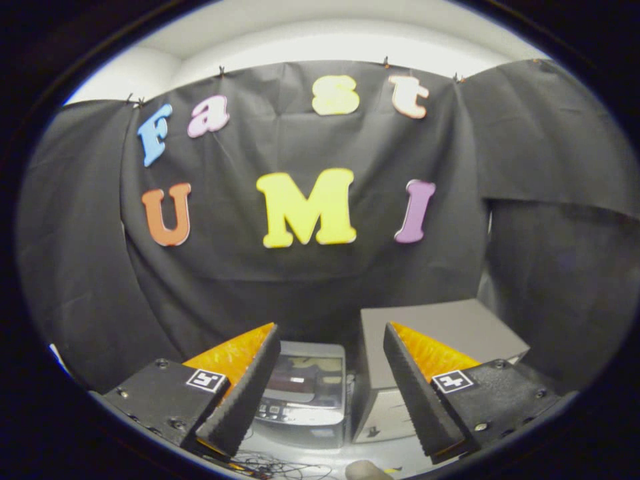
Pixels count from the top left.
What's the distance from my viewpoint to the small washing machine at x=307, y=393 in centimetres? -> 45.5 cm from the camera.
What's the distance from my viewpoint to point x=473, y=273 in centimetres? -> 76.0 cm from the camera.
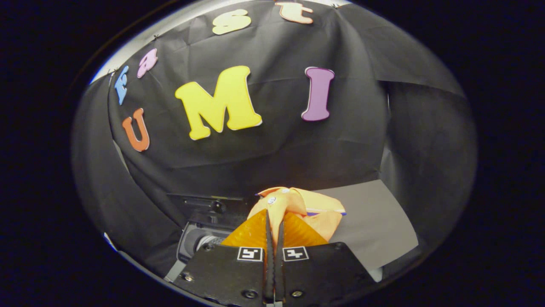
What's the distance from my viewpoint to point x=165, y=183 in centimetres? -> 71.8 cm from the camera.
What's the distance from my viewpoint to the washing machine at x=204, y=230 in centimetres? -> 44.5 cm from the camera.
